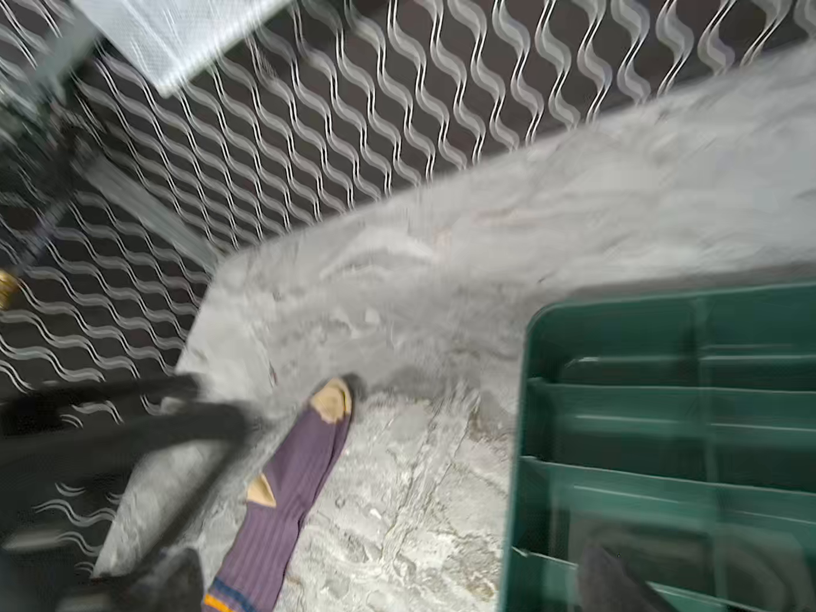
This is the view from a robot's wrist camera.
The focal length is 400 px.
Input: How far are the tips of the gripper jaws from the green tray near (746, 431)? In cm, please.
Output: 33cm
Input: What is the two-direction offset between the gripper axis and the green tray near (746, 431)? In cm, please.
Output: 26cm right and 10cm down
